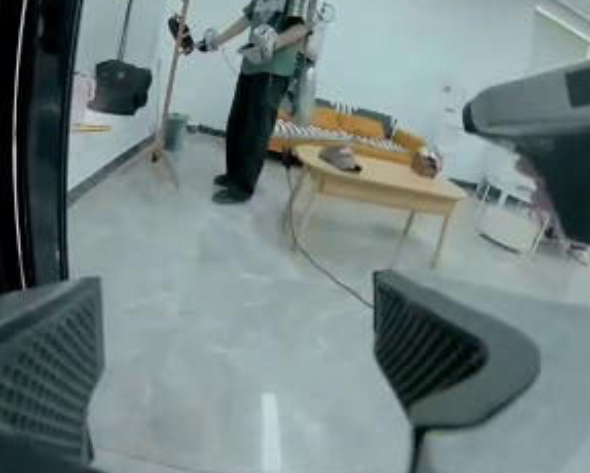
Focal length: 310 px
i need the depth for the spot at (391,70)
(in metres)
3.01
i need the depth for the spot at (391,21)
(in metres)
2.73
i need the depth for the spot at (282,297)
(in metres)
1.31
